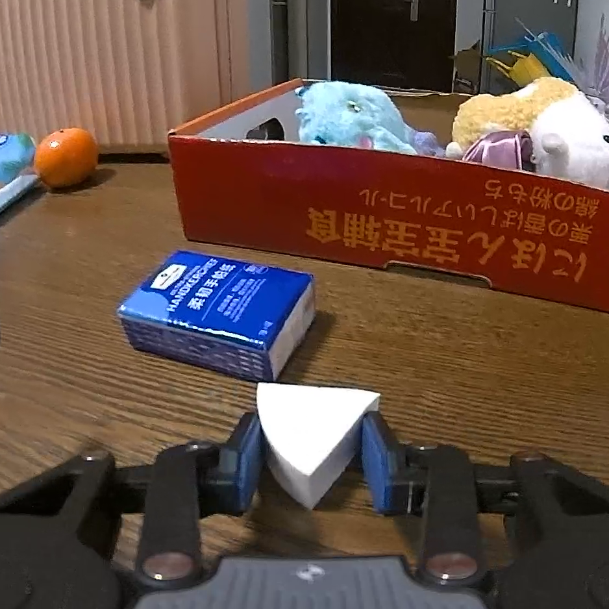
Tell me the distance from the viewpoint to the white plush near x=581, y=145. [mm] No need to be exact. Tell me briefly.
Roughly 231 millimetres.
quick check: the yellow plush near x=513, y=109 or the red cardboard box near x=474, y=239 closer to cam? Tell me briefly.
The nearer one is the red cardboard box.
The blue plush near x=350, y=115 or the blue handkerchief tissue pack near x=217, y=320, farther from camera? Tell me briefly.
My answer is the blue plush.
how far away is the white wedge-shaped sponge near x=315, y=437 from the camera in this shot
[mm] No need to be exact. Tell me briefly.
It's 135 millimetres away.
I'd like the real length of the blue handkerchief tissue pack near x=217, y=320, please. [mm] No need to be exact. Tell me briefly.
Somewhere around 83 millimetres.
